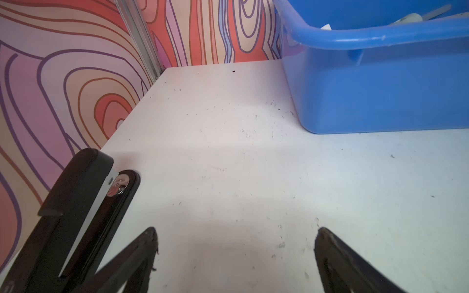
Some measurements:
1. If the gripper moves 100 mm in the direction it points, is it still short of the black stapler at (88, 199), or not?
No.
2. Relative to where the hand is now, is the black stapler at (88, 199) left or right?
left
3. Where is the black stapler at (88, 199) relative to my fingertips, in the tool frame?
Left by 138 mm, down by 26 mm and forward by 53 mm.
